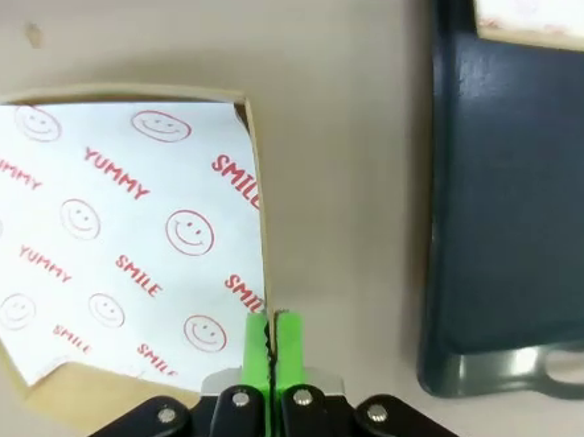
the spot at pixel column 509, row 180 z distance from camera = 10.3 inches
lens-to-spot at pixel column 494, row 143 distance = 10.0 inches
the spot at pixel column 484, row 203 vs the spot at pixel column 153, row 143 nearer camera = The spot at pixel column 153, row 143
